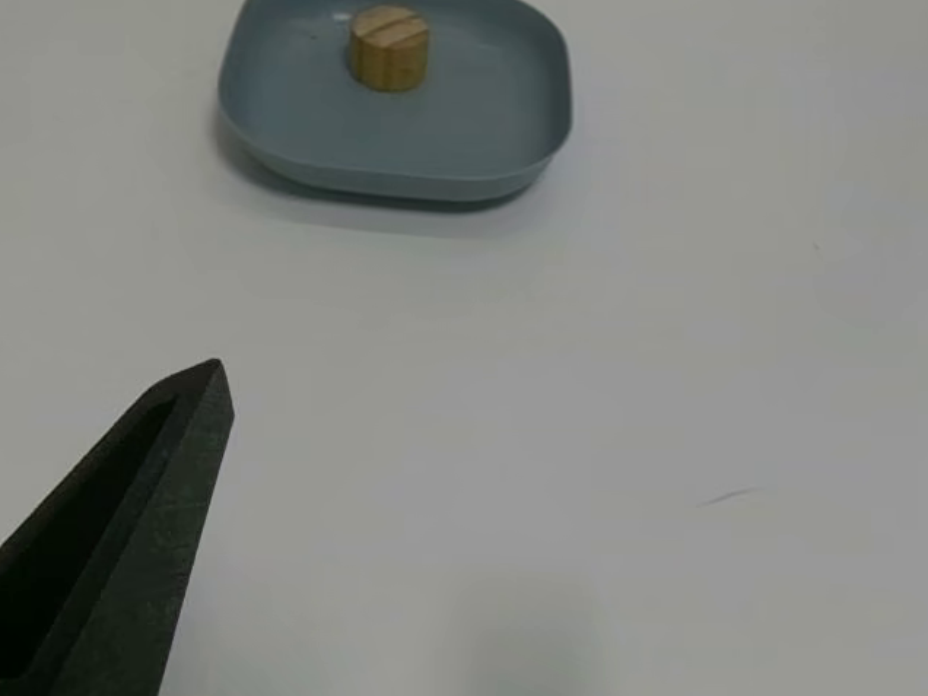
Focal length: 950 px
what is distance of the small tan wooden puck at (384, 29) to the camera 38.1 cm
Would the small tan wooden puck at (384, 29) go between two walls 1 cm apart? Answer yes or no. No
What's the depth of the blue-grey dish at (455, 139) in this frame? 38.0 cm
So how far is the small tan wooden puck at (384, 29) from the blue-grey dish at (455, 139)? 5.4 cm
